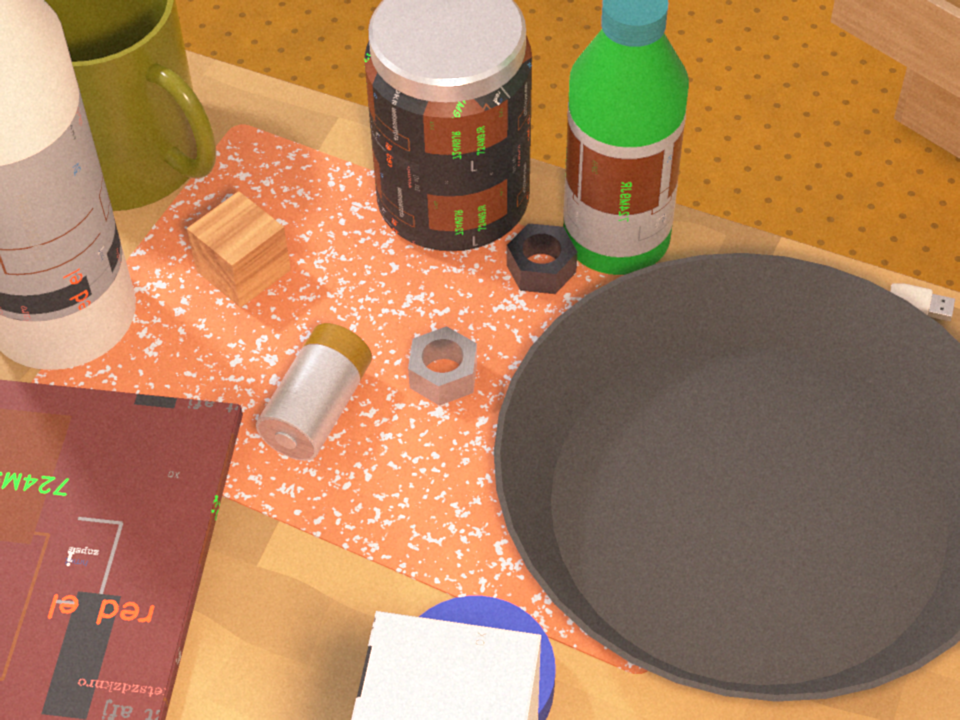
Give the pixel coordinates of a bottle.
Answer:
[624,140]

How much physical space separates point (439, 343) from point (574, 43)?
5.110ft

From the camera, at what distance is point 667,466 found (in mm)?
839

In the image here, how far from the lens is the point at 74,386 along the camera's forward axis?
875 millimetres

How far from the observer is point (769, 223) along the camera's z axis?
2173mm

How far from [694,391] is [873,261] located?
1332 millimetres

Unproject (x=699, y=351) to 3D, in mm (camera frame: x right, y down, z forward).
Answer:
(110, -4, 879)

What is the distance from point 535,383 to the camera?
83.0 centimetres

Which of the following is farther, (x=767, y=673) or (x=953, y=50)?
(x=953, y=50)

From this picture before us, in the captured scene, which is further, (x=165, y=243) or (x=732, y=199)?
(x=732, y=199)

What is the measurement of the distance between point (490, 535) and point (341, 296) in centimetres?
16.3

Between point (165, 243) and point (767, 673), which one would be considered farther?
point (165, 243)

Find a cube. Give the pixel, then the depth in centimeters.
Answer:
(239, 249), 88.1 centimeters

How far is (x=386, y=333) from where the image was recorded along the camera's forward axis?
0.89 m

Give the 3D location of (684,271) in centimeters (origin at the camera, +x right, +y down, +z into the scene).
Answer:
(10.1, -4.4, 86.2)

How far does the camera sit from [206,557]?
2.677ft

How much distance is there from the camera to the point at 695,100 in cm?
229.9

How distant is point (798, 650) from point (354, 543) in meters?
0.21

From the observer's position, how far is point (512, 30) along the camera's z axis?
84.1 cm
